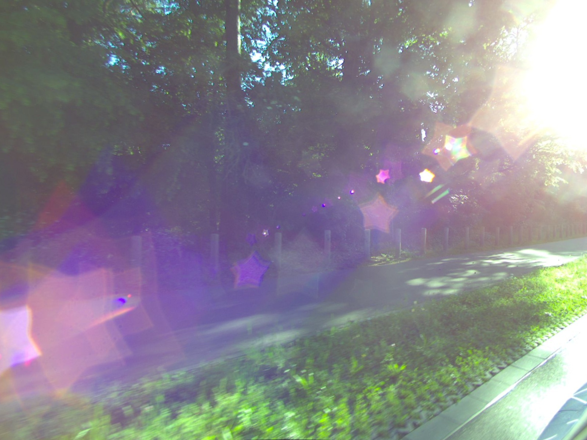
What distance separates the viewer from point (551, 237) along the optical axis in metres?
22.1

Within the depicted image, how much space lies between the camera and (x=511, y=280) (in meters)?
7.89

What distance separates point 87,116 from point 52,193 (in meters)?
5.45

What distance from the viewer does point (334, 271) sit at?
28.7 ft

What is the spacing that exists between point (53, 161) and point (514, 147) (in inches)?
730

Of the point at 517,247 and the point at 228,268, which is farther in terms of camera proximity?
the point at 517,247

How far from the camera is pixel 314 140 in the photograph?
43.0 ft

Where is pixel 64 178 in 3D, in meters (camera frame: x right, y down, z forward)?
(-4.12, -0.73, 6.50)

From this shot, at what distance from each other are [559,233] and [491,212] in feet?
14.4

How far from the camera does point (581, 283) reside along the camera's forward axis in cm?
807

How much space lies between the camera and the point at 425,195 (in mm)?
17379

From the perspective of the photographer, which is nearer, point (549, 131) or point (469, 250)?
point (469, 250)

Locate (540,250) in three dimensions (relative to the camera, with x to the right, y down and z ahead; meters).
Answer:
(10.12, 1.20, 15.06)

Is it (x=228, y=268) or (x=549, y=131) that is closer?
(x=228, y=268)

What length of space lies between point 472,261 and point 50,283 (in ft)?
35.2

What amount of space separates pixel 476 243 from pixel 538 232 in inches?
465

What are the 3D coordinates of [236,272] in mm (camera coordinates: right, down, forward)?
(-1222, 1077, 7769)

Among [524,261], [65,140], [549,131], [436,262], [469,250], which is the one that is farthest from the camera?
[549,131]

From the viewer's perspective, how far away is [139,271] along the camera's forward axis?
6368 mm

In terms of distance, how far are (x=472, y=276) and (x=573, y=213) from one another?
3326 cm

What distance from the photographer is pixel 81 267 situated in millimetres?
6984

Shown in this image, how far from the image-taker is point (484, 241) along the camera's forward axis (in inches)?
631

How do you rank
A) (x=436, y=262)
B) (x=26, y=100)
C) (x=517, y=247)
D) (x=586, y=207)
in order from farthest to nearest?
1. (x=586, y=207)
2. (x=517, y=247)
3. (x=436, y=262)
4. (x=26, y=100)
